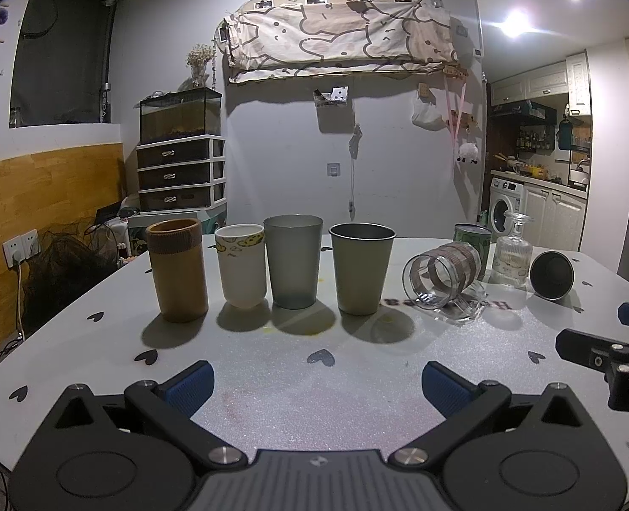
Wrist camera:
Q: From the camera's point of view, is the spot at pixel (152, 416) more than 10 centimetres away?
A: no
